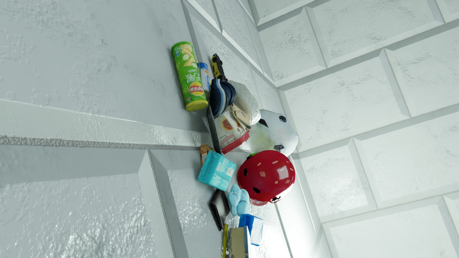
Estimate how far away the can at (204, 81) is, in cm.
115.8
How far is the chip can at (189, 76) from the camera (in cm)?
103.3
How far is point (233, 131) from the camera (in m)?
1.111
